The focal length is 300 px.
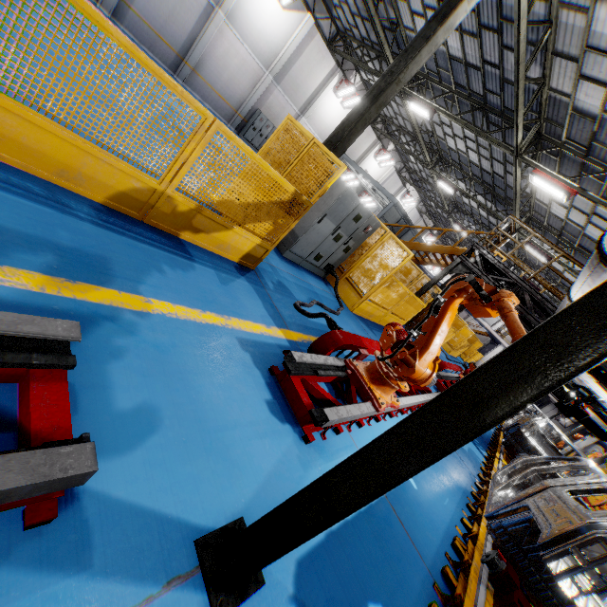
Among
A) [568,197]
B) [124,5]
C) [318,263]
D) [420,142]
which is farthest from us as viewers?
[420,142]

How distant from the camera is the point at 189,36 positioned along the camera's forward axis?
54.1 ft

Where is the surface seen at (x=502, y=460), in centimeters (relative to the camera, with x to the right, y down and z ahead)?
(526, 415, 803)

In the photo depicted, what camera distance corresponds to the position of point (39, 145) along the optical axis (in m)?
2.75

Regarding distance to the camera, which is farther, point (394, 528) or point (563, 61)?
point (563, 61)

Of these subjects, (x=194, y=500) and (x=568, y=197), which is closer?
(x=194, y=500)

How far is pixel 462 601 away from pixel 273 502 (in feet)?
7.01

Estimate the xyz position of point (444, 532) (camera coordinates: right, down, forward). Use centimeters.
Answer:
(175, 285, 378)

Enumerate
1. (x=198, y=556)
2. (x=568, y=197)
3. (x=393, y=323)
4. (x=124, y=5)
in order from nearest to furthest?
(x=198, y=556), (x=393, y=323), (x=568, y=197), (x=124, y=5)

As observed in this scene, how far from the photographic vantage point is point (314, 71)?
68.5ft

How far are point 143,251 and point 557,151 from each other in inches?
627

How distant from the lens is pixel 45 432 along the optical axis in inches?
53.9

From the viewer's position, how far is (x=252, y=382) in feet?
10.1

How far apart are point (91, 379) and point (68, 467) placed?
837 millimetres

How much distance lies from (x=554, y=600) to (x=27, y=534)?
4.79m

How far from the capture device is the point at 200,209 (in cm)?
396

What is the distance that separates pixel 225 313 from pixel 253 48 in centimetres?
2140

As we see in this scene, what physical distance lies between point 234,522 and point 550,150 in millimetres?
16831

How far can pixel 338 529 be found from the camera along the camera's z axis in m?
2.54

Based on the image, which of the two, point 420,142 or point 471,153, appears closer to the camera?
point 471,153

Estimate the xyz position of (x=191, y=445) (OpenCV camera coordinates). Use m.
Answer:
(-0.78, 0.98, 2.10)

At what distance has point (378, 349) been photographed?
521 cm

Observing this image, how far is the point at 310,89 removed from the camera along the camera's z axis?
21.6m
